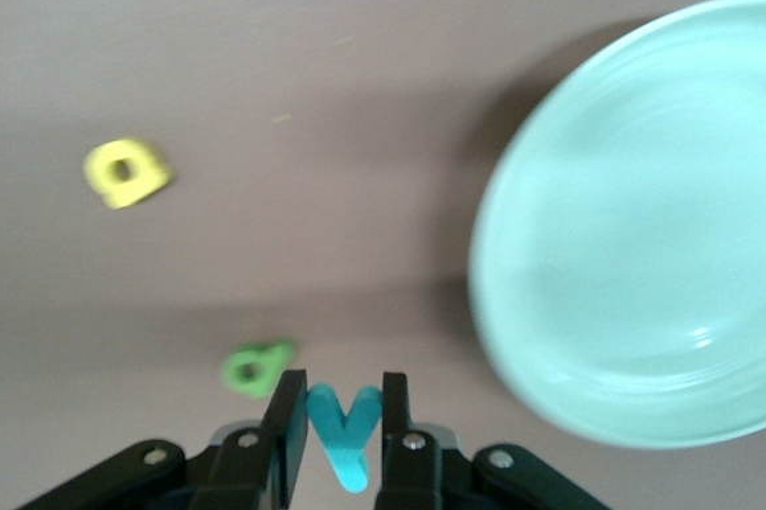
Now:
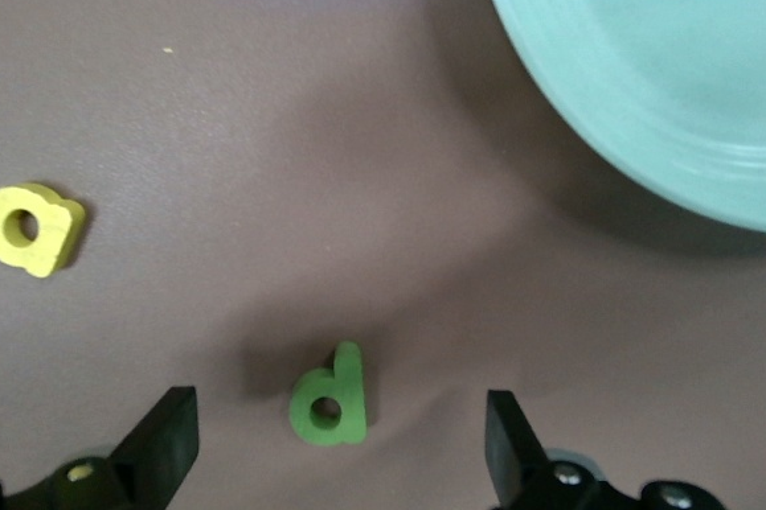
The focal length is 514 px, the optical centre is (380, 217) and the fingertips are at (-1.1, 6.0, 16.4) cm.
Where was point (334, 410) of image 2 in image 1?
[253, 372]
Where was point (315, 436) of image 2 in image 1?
[230, 384]
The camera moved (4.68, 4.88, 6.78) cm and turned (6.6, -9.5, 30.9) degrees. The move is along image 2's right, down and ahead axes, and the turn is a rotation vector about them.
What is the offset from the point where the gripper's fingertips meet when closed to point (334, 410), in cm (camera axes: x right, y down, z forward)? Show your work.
In image 1: (253, 372)
Lens distortion: small
Corrected for the turn = (253, 372) rotated by (-6.6, 9.5, -30.9) degrees = (449, 457)
Shift in x = 449 - 334 = 115 px
Pixels from centre = 449 - 380 = 69 px
Depth = (focal length · move right - pixels from centre · move ahead) / shift = (514 · 4.68 - 69 · 6.78) / 115 = (2405.52 - 467.82) / 115 = 1937.7 / 115 = 16.8 cm
Right of the camera = (x - centre x) · depth / focal length = (334 - 380) · 16.8 / 514 = -1.5 cm
Down from the camera = (y - centre y) · depth / focal length = (410 - 217) · 16.8 / 514 = 6.3 cm
Offset = (right, down, depth) - fingertips = (-1.5, 6.3, 16.8) - (-1.1, 6.0, 16.4) = (-0.4, 0.3, 0.4) cm
Between the fingers? yes
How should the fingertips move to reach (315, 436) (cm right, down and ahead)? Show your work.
In image 1: (230, 384)
Lens distortion: small
Corrected for the turn = (230, 384) rotated by (-6.6, 9.5, -30.9) degrees = (435, 479)
Shift in x = 435 - 315 = 120 px
Pixels from centre = 435 - 380 = 55 px
Depth = (focal length · move right - pixels from centre · move ahead) / shift = (514 · 4.68 - 55 · 6.78) / 120 = (2405.52 - 372.9) / 120 = 2032.62 / 120 = 16.9 cm
Right of the camera = (x - centre x) · depth / focal length = (315 - 380) · 16.9 / 514 = -2.1 cm
Down from the camera = (y - centre y) · depth / focal length = (436 - 217) · 16.9 / 514 = 7.2 cm
Offset = (right, down, depth) - fingertips = (-2.1, 7.2, 16.9) - (-1.1, 6.0, 16.4) = (-1.0, 1.2, 0.5) cm
Between the fingers? maybe
